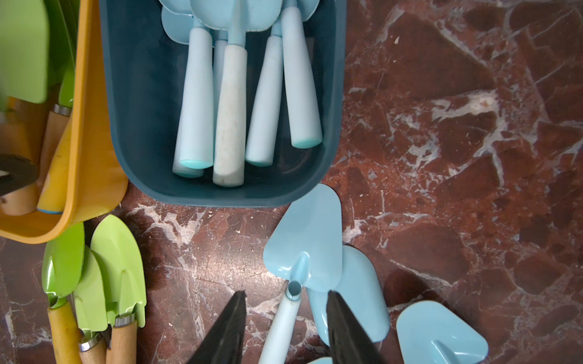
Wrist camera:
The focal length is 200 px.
Operator: does the tool need to go right to center on the yellow box located at [98, 180]
(yes/no)
Robot: No
Operator: Which side would I find the dark blue storage box located at [144, 59] on relative to my fingers, left or right?
Robot: Left, judging by the image.
Operator: wrist view, how much up or down to line the jaws with the dark blue storage box located at [144, 59]?
Robot: The dark blue storage box located at [144, 59] is 3.8 inches up.
Operator: How far does the hand have to reach forward to get level with the yellow box located at [98, 180]?
Robot: The yellow box located at [98, 180] is 3.9 inches ahead.
